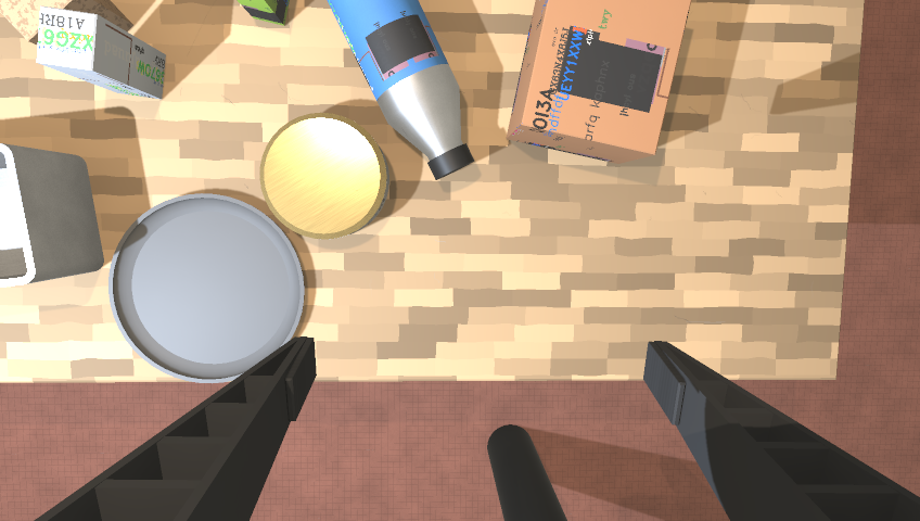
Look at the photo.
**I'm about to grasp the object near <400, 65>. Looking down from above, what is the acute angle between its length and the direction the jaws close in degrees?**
63°

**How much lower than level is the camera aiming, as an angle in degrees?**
84°

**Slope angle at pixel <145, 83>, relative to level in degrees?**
90°

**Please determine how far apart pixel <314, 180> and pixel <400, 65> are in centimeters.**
9 centimetres

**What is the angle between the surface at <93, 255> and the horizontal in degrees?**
90°

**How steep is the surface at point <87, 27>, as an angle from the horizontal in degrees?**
0°

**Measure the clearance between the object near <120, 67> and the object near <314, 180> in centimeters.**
9 centimetres

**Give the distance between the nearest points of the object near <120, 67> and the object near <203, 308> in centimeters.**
7 centimetres

